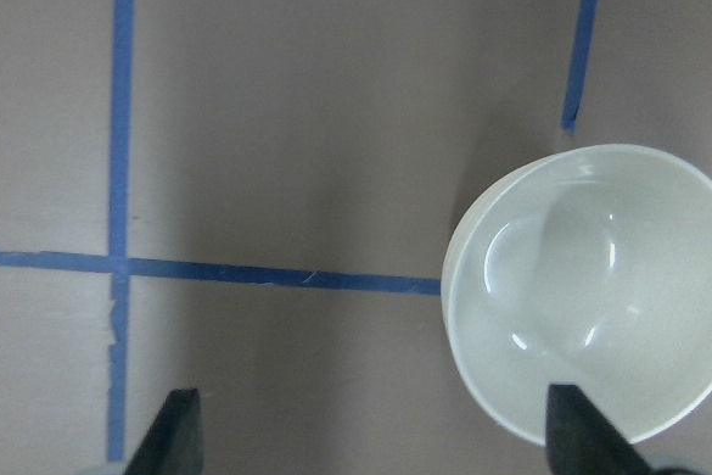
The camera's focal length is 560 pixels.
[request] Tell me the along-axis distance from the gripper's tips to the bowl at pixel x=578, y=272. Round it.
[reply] about 0.19 m
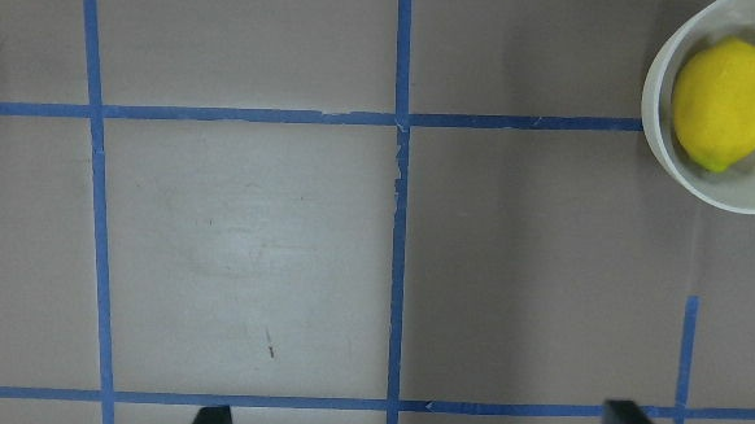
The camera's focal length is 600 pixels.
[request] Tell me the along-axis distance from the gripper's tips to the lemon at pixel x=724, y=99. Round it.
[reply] about 0.26 m
